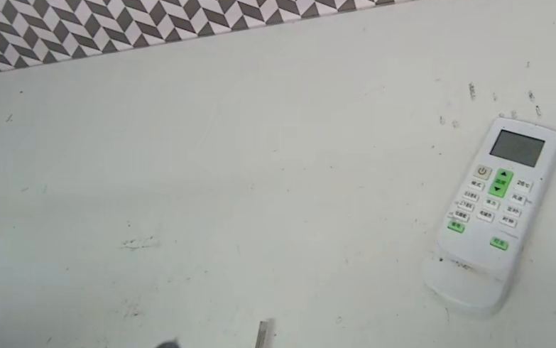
(1) From the camera's point of view, which is nearer: the spot at pixel 490,267 or the spot at pixel 31,192? Answer in a sentence.
Solution: Of the spot at pixel 490,267 and the spot at pixel 31,192, the camera is closer to the spot at pixel 490,267.
(2) What's the distance from my viewpoint to the spot at pixel 394,245? Answer in a sentence.
Solution: Measured from the camera, the spot at pixel 394,245 is 342 mm away.
(3) What is the distance between the camera and the spot at pixel 501,172? Answer in a sentence.
Solution: From where the picture was taken, the spot at pixel 501,172 is about 320 mm away.
(4) quick q: the spot at pixel 91,178 under 960 mm from the cam?
Solution: yes
(5) How far is the spot at pixel 394,245 away from the spot at pixel 501,172? Answer in a sentence.
Solution: The estimated distance from the spot at pixel 501,172 to the spot at pixel 394,245 is 92 mm.
(6) Do you think the spot at pixel 48,37 or the spot at pixel 419,270 is closer to the camera? Answer in a sentence.
Solution: In this photo, of the spot at pixel 48,37 and the spot at pixel 419,270, the one closer to the camera is the spot at pixel 419,270.
